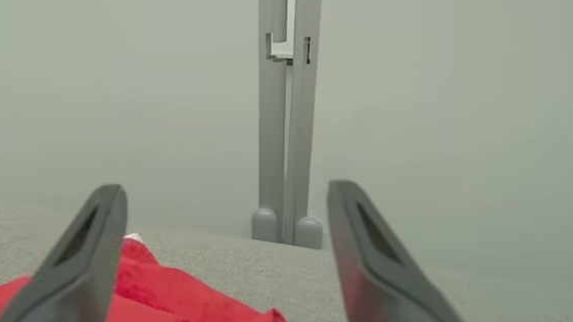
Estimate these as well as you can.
Compare the depth of the spot at <382, 94> and the spot at <92, 238>. Which is farther? The spot at <382, 94>
Compare the depth of the spot at <356, 316> and the spot at <468, 210>. Which is farther? The spot at <468, 210>
Compare the depth of the spot at <230, 155> and the spot at <312, 254>. Which is farther? The spot at <230, 155>
Find the distance between the spot at <235, 6> and the camera. 682 mm
Could you tell me how far apart the spot at <356, 316> and the spot at <235, 6> really are? 641 mm
how far apart the spot at <92, 238> and the spot at <312, 254> 373 mm
